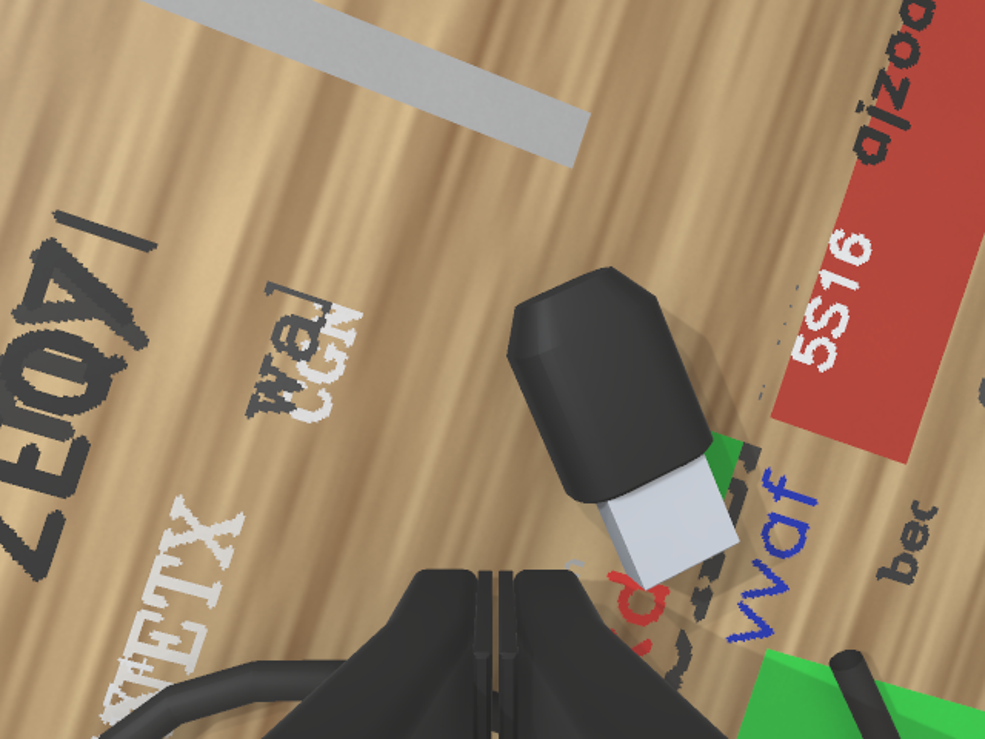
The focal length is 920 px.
> Is the plug at (622, 421) located at the right of the gripper, in this picture? (Y/N)
Y
> What horizontal-and-vertical displacement aligns the gripper with point (873, 334)?
right 6.0cm; up 4.1cm
> Is the gap between the fingertips and point (744, 391) smaller than 2cm? (Y/N)
N
> side-to-side offset of point (764, 200) from fingertips
right 4.1cm
> What depth would a depth sensor at the camera report for the plug at (622, 421)?
12.1cm
